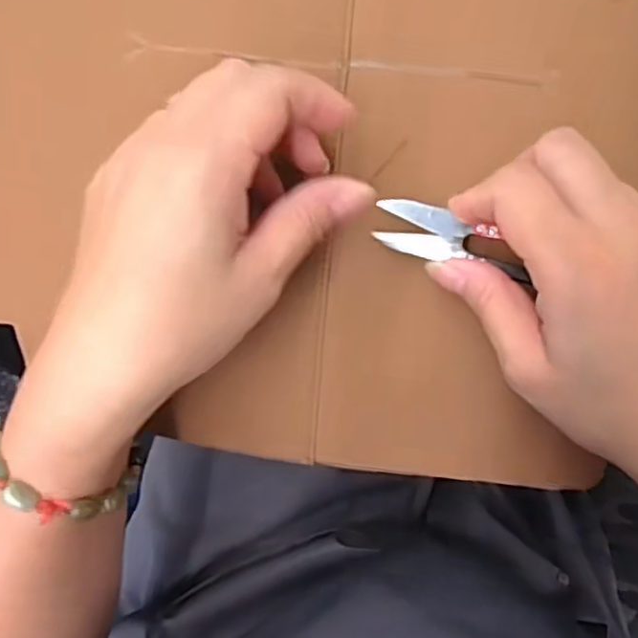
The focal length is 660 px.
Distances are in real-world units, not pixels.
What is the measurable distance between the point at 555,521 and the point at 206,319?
0.34 metres

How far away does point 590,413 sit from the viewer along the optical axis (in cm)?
23.0

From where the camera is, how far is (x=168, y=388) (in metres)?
0.24

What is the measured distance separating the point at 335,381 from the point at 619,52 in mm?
184

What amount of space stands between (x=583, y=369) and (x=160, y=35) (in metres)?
0.22

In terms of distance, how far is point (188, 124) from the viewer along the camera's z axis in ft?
0.78

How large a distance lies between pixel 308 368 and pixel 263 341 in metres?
0.02

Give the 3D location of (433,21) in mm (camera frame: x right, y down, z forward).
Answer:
(48, -120, 287)

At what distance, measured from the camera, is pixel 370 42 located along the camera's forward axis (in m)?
0.29

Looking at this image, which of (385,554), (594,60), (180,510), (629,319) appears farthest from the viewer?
(180,510)

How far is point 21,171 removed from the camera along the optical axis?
0.972ft

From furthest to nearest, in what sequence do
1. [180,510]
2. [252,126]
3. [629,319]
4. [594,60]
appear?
[180,510] → [594,60] → [252,126] → [629,319]

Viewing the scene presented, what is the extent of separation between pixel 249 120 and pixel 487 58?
0.376ft

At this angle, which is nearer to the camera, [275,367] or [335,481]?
[275,367]

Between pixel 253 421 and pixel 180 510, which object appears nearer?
pixel 253 421

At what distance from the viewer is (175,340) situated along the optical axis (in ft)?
0.77

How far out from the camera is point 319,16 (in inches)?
11.43

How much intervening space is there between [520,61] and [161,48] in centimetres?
15.0

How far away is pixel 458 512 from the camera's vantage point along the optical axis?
462 mm

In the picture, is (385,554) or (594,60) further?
(385,554)

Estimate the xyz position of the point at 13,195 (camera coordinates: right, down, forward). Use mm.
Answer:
(-130, -50, 296)

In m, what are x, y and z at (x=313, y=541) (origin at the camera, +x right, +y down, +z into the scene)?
(-0.003, 0.142, 0.400)

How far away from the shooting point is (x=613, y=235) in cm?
21.9
